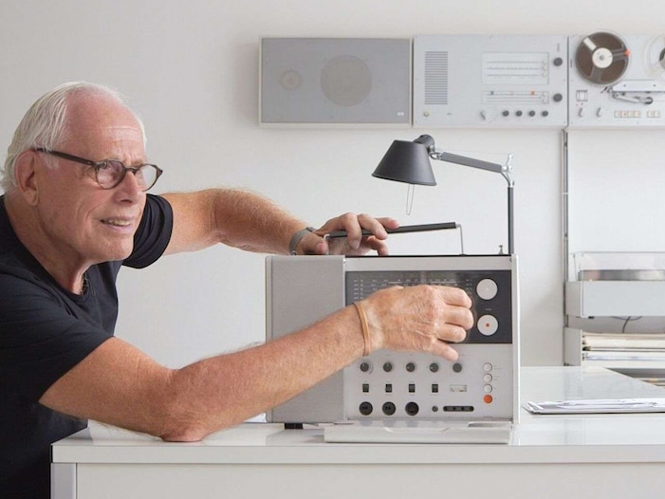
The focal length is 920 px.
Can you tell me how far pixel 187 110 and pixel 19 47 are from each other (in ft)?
2.61

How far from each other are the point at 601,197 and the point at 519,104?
57cm

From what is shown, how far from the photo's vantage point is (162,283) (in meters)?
3.98

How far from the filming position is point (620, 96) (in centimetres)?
378

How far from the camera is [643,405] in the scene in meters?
1.69

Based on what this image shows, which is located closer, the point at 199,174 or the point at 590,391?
the point at 590,391

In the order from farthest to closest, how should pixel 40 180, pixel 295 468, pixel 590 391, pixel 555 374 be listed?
pixel 555 374 > pixel 590 391 > pixel 40 180 > pixel 295 468

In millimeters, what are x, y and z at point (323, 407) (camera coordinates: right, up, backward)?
(-15, -257, -1496)

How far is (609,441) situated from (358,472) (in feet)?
1.22

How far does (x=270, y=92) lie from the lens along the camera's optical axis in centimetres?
383

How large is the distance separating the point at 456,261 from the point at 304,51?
2500mm

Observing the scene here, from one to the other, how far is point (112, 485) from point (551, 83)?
2.94m

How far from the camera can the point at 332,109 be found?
3828 millimetres

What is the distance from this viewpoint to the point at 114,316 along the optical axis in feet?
6.27

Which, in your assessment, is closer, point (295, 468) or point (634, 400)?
point (295, 468)

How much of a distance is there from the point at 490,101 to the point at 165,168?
1.42m

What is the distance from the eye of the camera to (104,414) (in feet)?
4.45

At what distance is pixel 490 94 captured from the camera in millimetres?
3797

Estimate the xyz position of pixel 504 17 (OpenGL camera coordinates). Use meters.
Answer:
(0.74, 1.00, -3.95)

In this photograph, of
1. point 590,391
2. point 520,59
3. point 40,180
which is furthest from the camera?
point 520,59

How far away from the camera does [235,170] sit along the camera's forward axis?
13.0ft

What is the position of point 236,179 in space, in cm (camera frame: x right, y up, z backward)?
(-41, 30, -396)

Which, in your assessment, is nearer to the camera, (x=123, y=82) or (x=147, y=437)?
(x=147, y=437)
